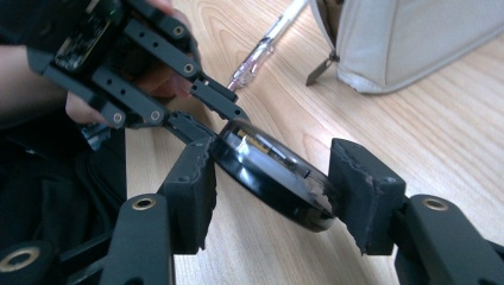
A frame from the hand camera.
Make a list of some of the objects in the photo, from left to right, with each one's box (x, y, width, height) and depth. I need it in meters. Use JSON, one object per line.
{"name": "clear pen", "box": [227, 0, 81, 91], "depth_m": 0.210}
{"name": "beige pencil case", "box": [308, 0, 196, 94], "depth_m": 0.125}

